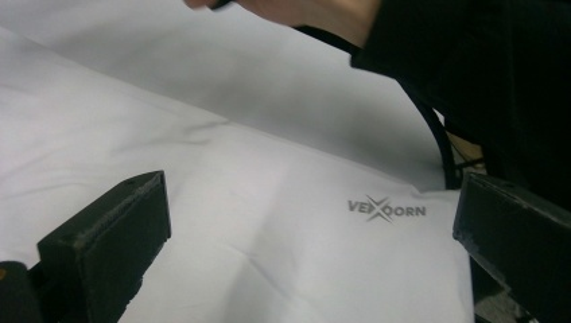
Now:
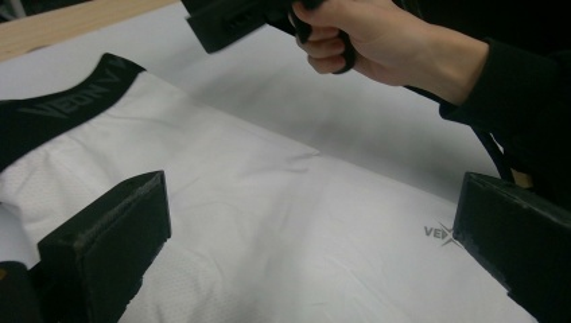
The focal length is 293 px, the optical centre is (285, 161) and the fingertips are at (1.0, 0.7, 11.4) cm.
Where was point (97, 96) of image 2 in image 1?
out of view
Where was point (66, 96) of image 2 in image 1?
out of view
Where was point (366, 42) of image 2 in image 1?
out of view
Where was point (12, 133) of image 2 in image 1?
out of view
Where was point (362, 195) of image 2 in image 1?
[277, 169]
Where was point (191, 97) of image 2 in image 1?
[54, 52]
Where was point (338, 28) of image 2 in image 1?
out of view
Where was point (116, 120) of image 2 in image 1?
out of view
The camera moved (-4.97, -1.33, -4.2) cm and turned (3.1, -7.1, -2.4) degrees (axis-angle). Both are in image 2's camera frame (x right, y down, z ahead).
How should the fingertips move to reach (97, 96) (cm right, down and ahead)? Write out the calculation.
Match in image 1: out of view, so can't triangulate
Depth by eye ≈ 23.8 cm
Right of the camera ≈ -15.4 cm
Down from the camera ≈ -5.4 cm
Offset = (right, down, depth) - fingertips = (-15.4, -5.4, 23.8) - (1.0, 0.7, 11.4) = (-16.4, -6.1, 12.4) cm
Between the fingers? no
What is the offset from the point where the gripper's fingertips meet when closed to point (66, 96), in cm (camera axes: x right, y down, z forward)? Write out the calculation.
Match in image 1: out of view, so can't triangulate
Depth by eye ≈ 22.3 cm
Right of the camera = (x - centre x) × depth / focal length = (66 - 285) × 22.3 / 293 = -16.7 cm
Down from the camera = (y - centre y) × depth / focal length = (96 - 161) × 22.3 / 293 = -4.9 cm
Offset = (right, down, depth) - fingertips = (-16.7, -4.9, 22.3) - (1.0, 0.7, 11.4) = (-17.7, -5.6, 10.9) cm
Between the fingers? no
